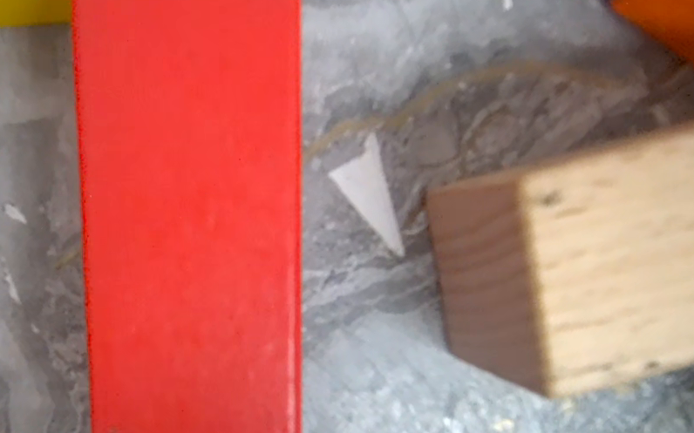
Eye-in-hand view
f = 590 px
In the real scene, point <679, 294> and the red brick seen at <187, 223> are separated by 6.5 centimeters, point to point.
Out of point <327, 174> and the red brick seen at <187, 223>, closest to the camera is the red brick seen at <187, 223>.
Looking at point <679, 294> and point <595, 6>, what sits nearer the lens is point <679, 294>.
The range from the camera to point <114, 290> is 6.8 centimeters.
Point <2, 156> sits 8.7 centimeters from the camera.
The range from the camera to point <599, 380> is 8.6 centimeters.
Looking through the camera, point <365, 286> is about 10.6 centimeters away.
The real-world distance between point <2, 156> and point <327, 174> is approximately 5.4 centimeters.
